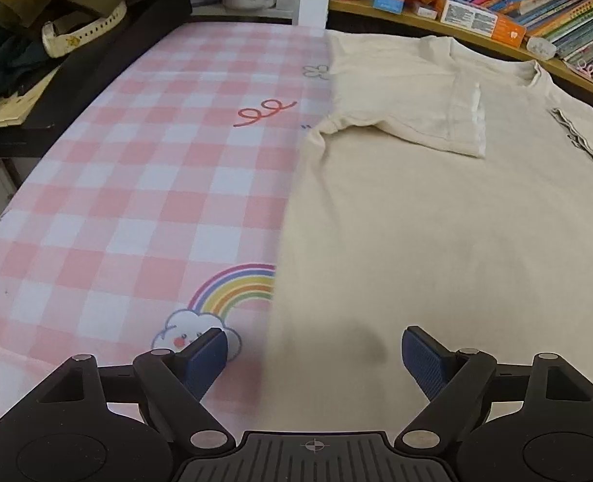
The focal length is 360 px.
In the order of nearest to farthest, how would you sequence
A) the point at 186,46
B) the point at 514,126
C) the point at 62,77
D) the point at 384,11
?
1. the point at 62,77
2. the point at 514,126
3. the point at 186,46
4. the point at 384,11

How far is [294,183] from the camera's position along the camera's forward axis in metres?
0.230

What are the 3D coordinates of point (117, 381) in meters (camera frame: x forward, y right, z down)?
(0.086, -0.050, 0.038)

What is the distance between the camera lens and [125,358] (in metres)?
0.150

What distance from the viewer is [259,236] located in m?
0.200

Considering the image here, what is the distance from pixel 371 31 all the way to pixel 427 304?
46.0cm

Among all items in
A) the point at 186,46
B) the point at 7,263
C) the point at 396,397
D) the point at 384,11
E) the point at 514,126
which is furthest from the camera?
the point at 384,11

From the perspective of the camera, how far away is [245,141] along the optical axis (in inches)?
10.06

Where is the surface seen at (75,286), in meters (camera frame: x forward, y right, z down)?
(0.170, -0.121, 0.024)

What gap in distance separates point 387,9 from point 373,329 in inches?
17.64

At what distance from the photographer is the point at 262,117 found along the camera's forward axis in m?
0.278

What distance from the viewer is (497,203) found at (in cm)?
23.5

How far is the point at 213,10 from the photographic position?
483 mm

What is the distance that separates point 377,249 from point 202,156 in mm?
135

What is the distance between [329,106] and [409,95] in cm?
9.5

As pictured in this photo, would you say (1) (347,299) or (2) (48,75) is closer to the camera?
(1) (347,299)

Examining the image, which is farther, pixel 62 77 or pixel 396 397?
pixel 62 77

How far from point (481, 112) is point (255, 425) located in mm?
357

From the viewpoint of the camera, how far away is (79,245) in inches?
7.35

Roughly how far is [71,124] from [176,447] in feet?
1.032

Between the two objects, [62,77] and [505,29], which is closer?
[62,77]

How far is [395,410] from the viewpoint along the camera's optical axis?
142 mm

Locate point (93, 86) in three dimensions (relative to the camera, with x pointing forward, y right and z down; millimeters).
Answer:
(293, -202, -152)
